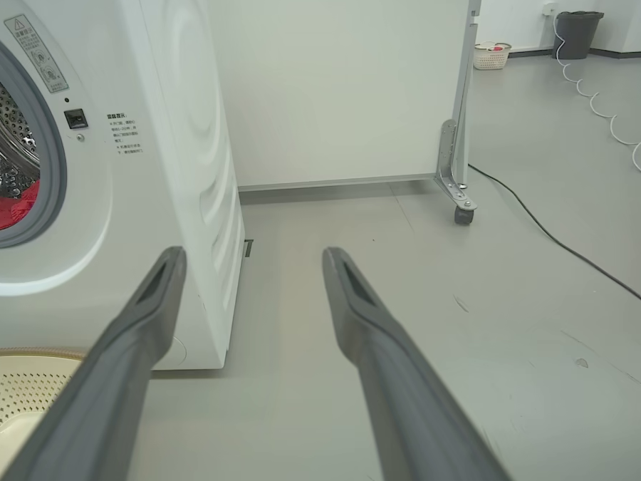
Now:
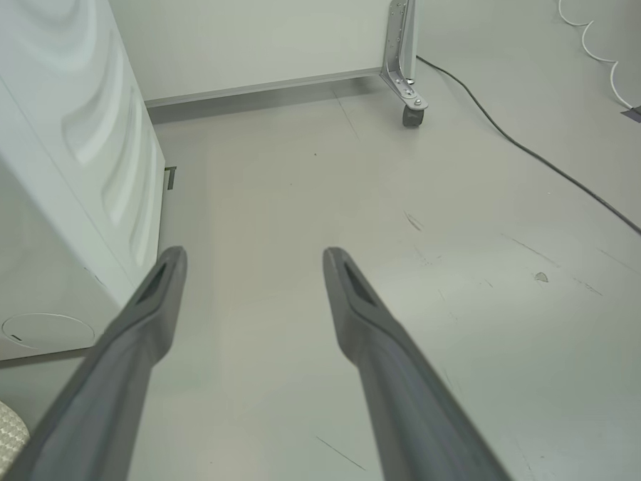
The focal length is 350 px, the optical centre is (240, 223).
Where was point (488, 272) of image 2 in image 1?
[531, 354]
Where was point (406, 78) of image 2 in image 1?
[458, 183]
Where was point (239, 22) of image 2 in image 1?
[315, 133]
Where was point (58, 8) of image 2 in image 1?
[204, 124]
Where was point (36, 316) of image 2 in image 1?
hidden
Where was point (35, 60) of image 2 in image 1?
[193, 156]
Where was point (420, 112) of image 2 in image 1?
[470, 212]
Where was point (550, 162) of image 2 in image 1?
[595, 264]
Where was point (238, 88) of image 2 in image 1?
[309, 182]
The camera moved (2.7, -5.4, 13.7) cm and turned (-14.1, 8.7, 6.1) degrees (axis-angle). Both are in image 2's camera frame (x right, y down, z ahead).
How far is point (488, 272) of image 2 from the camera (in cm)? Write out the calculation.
Same point in image 1: (531, 354)
Lens distortion: too large to triangulate
Estimated depth: about 50.8 cm
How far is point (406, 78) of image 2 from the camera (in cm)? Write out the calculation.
Same point in image 1: (458, 183)
Lens distortion: small
Corrected for the turn = (458, 183) rotated by (14.1, -8.7, -6.1) degrees = (392, 78)
Disparity in x = 392 - 406 = -14 px
Pixels from centre = 392 - 240 = 152 px
Depth = (focal length * move right - pixels from centre * move ahead) / disparity = (350 * 2.7 - 152 * 13.7) / (-14) = (945 - 2082.4) / (-14) = -1137.4 / (-14) = 81.2 cm
